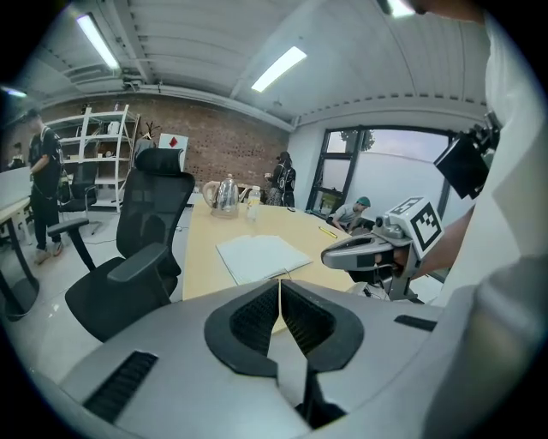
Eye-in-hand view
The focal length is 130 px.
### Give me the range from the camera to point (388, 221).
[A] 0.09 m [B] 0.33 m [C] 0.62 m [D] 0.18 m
[D]

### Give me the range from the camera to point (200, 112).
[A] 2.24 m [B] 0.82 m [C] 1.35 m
[A]

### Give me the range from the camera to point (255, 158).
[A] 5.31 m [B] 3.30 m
[B]

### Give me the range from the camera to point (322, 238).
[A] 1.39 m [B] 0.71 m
[B]

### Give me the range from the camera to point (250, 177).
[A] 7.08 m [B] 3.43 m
[B]

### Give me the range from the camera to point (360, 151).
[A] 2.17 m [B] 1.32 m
[A]

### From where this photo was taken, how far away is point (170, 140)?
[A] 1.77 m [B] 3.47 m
[A]

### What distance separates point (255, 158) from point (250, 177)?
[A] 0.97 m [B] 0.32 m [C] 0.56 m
[C]

